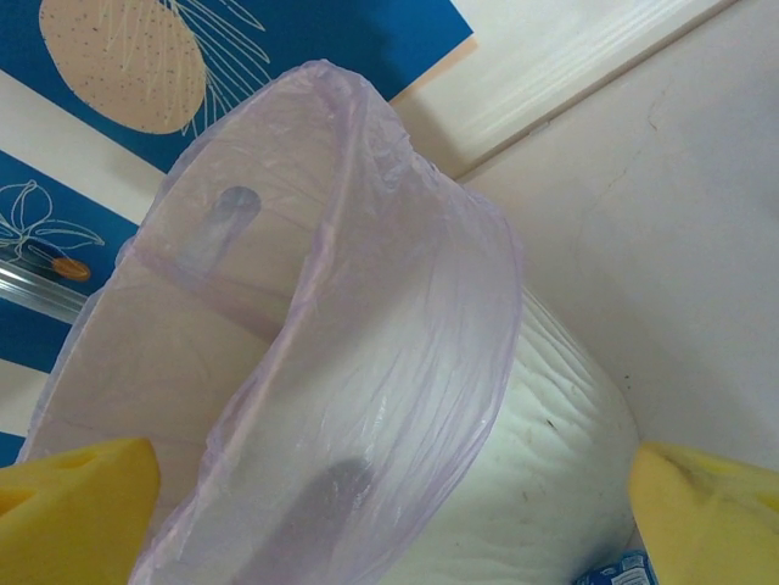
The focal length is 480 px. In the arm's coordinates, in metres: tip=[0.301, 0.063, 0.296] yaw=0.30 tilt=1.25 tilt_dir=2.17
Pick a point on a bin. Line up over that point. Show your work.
Bin: pixel (548, 439)
Going straight down, the gripper lands: below the picture
Offset right in the picture ≈ -0.026 m
Offset up in the picture ≈ 0.051 m
Picture right, in the arm's axes = (cos(yaw), sin(yaw)) = (cos(0.30), sin(0.30)) = (0.955, 0.296)
Picture up, in the arm's axes = (-sin(yaw), cos(yaw)) = (-0.296, 0.955)
Move = offset right × picture right + offset up × picture up = -0.026 × (0.955, 0.296) + 0.051 × (-0.296, 0.955) = (-0.040, 0.041) m
New position = tip + move = (0.301, 0.063) + (-0.040, 0.041) = (0.261, 0.104) m
Distance to move = √((-0.040)² + 0.041²) = 0.057 m
Lined up to begin with (within 0.02 m)? 0.057 ≥ 0.02, so no
